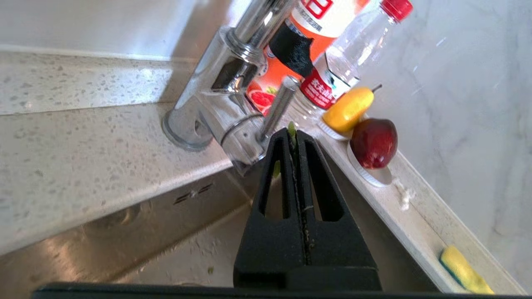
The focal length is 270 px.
What width must the gripper clear to close on the red apple?
A. 12 centimeters B. 8 centimeters
B
In terms of distance to the camera, which is greater: the faucet or the red apple?
A. the red apple B. the faucet
A
Find the depth of the yellow pear.
A. 89 centimeters B. 168 centimeters C. 48 centimeters
C
